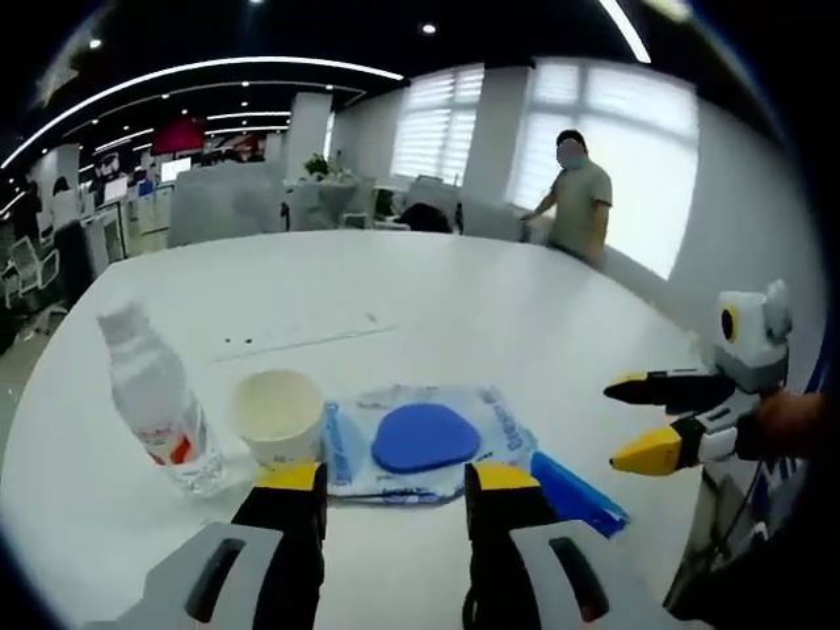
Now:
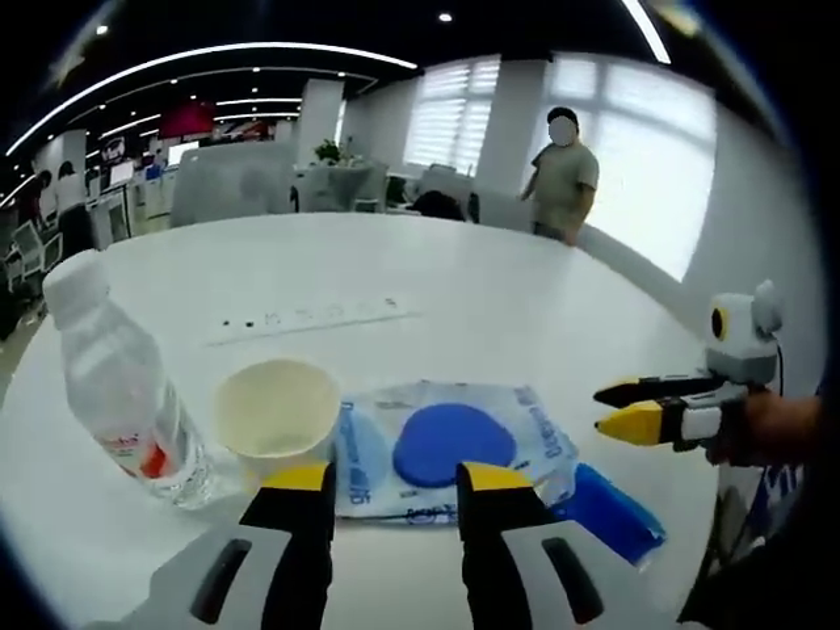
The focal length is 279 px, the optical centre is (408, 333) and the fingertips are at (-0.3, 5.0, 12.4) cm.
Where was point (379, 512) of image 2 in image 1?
[359, 492]
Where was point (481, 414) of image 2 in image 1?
[449, 411]
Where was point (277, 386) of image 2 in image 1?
[275, 389]
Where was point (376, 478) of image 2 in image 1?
[356, 464]
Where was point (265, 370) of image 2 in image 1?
[261, 379]
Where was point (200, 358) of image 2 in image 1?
[204, 372]
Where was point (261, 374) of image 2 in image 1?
[258, 382]
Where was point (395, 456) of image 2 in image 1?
[373, 447]
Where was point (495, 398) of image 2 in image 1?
[462, 398]
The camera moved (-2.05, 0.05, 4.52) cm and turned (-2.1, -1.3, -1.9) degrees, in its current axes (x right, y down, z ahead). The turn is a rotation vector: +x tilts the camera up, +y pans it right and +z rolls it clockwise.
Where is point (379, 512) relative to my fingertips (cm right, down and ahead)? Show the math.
Same point in image 1: (359, 492)
Lens distortion: too large to triangulate
Estimated depth ≈ 16.0 cm
Right of the camera ≈ -1.9 cm
Down from the camera ≈ 12.1 cm
From the fingertips = (right, down, depth) - fingertips = (-1.9, 12.1, 16.0) - (-0.3, 5.0, 12.4) = (-1.6, 7.1, 3.6) cm
Between the fingers? no
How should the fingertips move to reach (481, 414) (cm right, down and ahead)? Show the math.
Same point in image 1: (449, 411)
Lens distortion: too large to triangulate
Estimated depth ≈ 24.5 cm
Right of the camera ≈ 6.7 cm
Down from the camera ≈ 7.4 cm
From the fingertips = (right, down, depth) - fingertips = (6.7, 7.4, 24.5) - (-0.3, 5.0, 12.4) = (7.0, 2.4, 12.1) cm
Between the fingers? no
